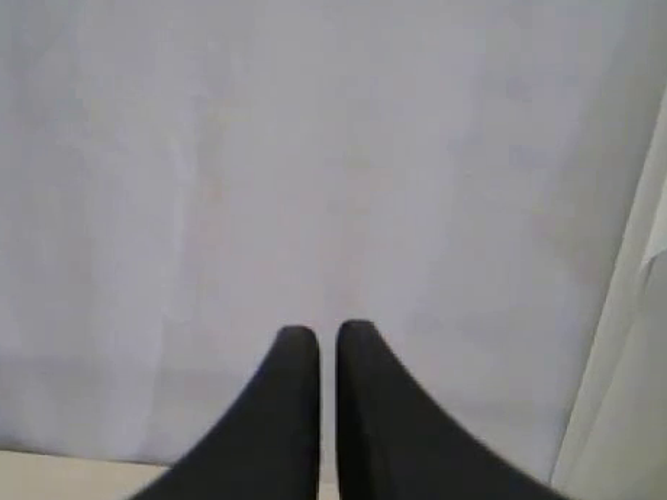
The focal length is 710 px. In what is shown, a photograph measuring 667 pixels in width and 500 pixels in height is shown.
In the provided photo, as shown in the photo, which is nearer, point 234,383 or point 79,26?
point 79,26

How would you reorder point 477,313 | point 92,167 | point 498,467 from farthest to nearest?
point 477,313 > point 92,167 > point 498,467

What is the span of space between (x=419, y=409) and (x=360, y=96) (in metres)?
0.66

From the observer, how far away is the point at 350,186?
0.75 meters

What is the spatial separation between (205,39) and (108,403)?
1.418 ft

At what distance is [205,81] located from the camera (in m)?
0.71

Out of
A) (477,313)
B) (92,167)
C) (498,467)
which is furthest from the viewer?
(477,313)

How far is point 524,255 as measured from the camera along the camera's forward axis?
0.78 m

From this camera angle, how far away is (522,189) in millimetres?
759

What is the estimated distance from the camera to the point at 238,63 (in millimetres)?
707

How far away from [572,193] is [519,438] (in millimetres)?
292

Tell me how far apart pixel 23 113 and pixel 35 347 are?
268mm

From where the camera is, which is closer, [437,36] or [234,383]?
[437,36]

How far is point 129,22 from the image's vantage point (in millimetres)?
691

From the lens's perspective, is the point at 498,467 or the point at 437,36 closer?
the point at 498,467

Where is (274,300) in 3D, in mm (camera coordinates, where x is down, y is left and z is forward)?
(56, 65, 795)

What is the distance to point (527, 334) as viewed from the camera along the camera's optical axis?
0.81m

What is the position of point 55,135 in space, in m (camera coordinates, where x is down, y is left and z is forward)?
(-0.119, 0.289, 0.729)

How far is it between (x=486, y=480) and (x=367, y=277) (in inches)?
28.22

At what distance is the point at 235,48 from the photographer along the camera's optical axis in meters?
0.70

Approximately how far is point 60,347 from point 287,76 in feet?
1.32

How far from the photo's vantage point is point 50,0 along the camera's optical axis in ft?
2.24

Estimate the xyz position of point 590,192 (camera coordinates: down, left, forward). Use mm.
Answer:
(-61, -268, 762)
